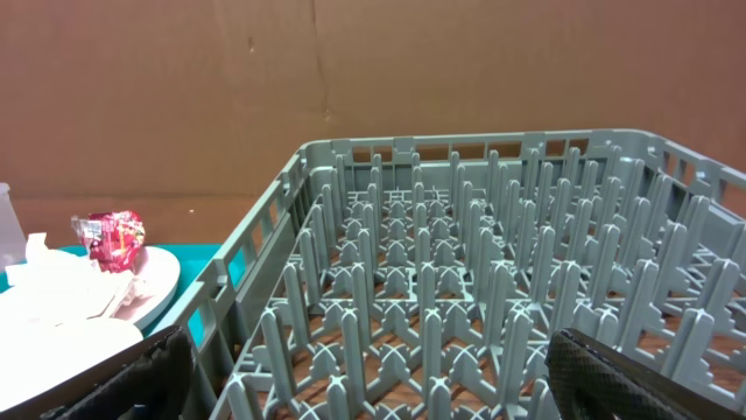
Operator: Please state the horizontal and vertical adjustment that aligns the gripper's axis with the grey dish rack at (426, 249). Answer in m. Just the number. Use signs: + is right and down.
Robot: (+0.061, +0.144)
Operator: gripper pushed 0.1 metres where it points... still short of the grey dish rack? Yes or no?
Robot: Yes.
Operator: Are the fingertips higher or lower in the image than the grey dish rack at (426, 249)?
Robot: Lower.
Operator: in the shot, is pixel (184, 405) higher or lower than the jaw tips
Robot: Lower.
